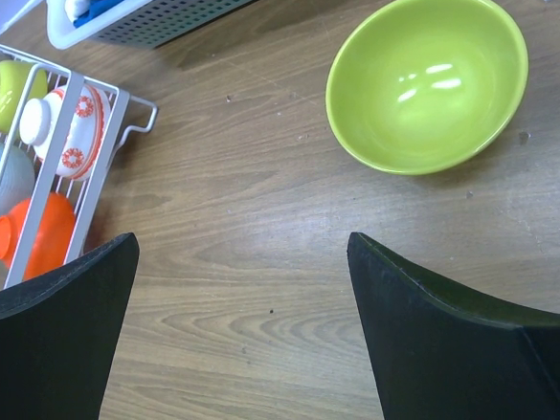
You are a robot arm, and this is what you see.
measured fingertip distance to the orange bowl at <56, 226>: 13.4 in
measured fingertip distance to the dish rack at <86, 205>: 12.5 in
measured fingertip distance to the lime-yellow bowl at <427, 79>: 7.2 in
